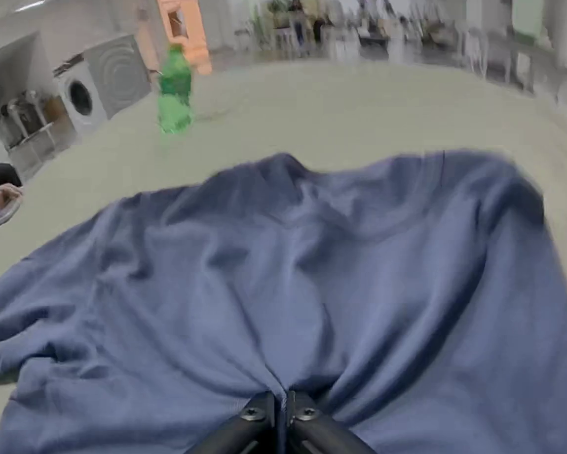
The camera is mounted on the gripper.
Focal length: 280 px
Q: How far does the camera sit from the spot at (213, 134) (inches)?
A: 18.8 in
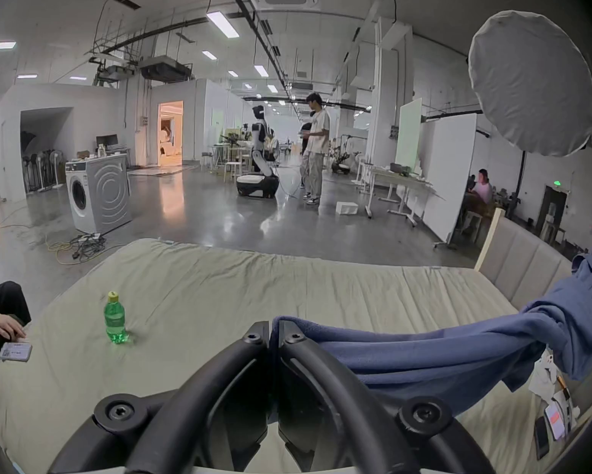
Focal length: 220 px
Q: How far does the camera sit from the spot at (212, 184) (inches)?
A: 169.5 in
